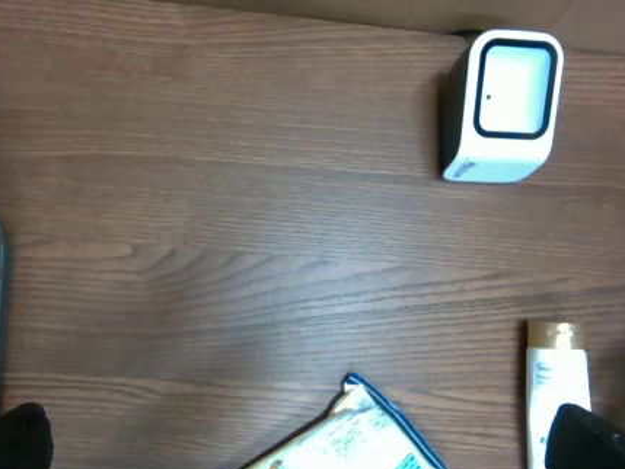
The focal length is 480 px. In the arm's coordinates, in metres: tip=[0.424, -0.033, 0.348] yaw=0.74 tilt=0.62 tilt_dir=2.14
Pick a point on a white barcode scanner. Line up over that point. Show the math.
White barcode scanner: pixel (500, 93)
Where the gripper would land: (243, 356)
Gap right in the image ≈ 0.217 m
Gap up in the image ≈ 0.234 m
Image right, in the arm's axes = (cos(yaw), sin(yaw)) = (cos(0.74), sin(0.74)) = (0.738, 0.674)
Image up, in the arm's axes = (-sin(yaw), cos(yaw)) = (-0.674, 0.738)
Move = gap right · image right + gap up · image up = 0.217 · (0.738, 0.674) + 0.234 · (-0.674, 0.738) = (0.002, 0.319) m
Goal = tip + move = (0.424, -0.033) + (0.002, 0.319) = (0.426, 0.286) m
Length of the move = √(0.002² + 0.319²) = 0.319 m
Already lined up (within 0.02 m)? 0.319 ≥ 0.02, so no
